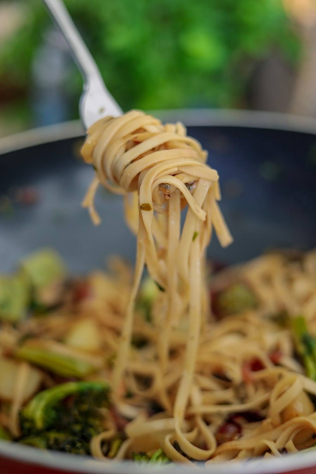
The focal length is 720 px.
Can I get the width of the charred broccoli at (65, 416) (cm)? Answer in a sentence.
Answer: Edge to edge, the charred broccoli at (65, 416) spans 3.4 centimeters.
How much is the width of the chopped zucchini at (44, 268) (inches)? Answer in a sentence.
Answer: The true width of the chopped zucchini at (44, 268) is 1.0 inches.
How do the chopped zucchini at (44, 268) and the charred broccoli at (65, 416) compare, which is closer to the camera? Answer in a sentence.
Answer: Between the chopped zucchini at (44, 268) and the charred broccoli at (65, 416), the one closer to the camera is the charred broccoli.
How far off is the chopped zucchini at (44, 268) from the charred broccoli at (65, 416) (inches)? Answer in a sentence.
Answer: The vector from the charred broccoli at (65, 416) to the chopped zucchini at (44, 268) has a length of 4.4 inches.
